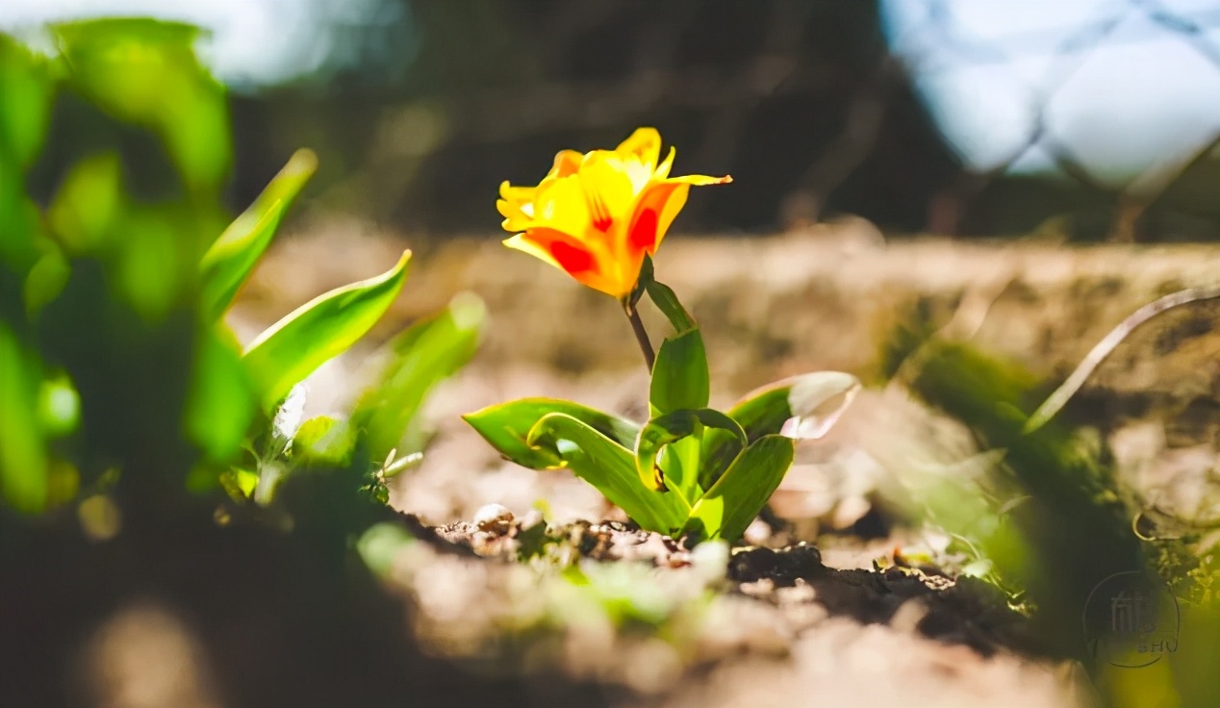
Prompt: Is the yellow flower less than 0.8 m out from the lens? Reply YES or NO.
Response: YES.

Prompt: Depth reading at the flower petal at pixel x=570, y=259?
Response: I'd say 0.413 m.

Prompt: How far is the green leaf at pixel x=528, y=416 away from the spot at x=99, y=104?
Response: Straight line: 0.200 m.

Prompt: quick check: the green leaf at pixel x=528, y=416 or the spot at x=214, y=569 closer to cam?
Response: Closer: the spot at x=214, y=569

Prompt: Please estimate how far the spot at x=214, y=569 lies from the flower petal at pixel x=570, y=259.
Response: About 0.178 m.

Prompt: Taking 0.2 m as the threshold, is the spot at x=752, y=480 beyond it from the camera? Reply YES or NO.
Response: YES.

